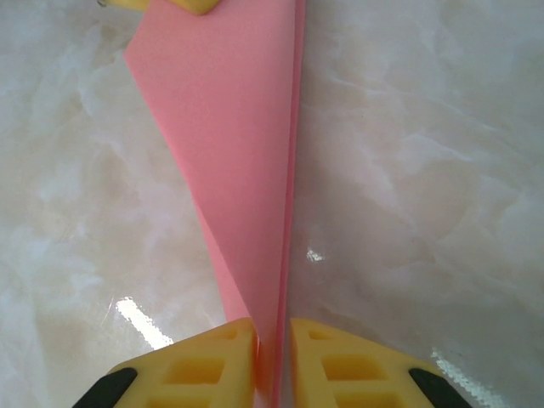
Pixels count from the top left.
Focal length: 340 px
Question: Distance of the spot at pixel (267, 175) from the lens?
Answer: I'd estimate 11.5 cm.

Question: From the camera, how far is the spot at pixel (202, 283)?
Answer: That's 12.0 cm.

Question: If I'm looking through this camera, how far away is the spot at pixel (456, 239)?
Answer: I'd estimate 10.4 cm.

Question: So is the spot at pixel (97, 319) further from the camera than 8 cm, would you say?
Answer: yes

